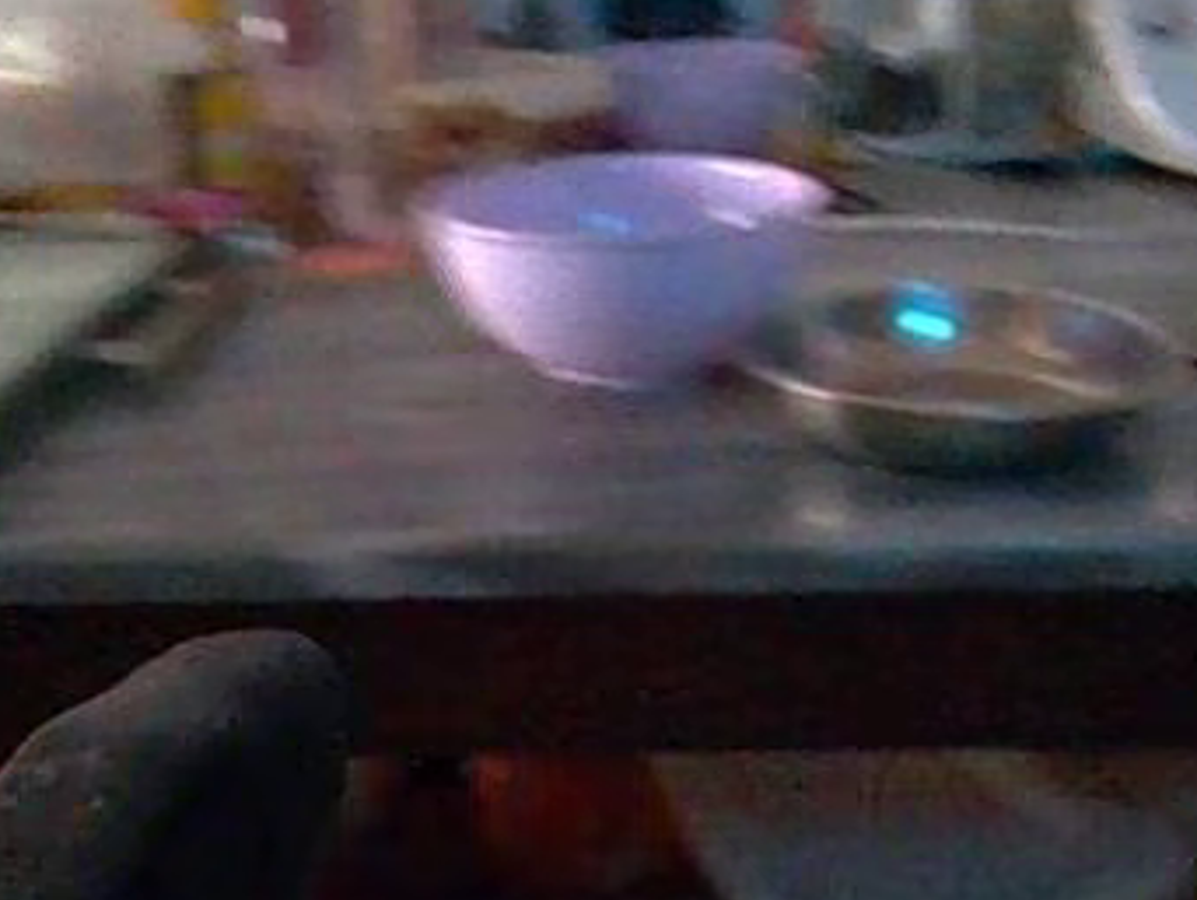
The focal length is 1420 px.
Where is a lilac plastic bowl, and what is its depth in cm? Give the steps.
Pixel: (614, 267)
Opposite edges: (435, 271), (796, 271)
Span in the image = 796 - 435 = 361 px
Real span ~ 12.5 cm
Depth = focal length * real span / span in the image = 1420 * 12.5 / 361 = 49.2 cm
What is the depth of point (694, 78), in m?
0.800
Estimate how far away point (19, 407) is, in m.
0.486
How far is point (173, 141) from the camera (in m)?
0.687
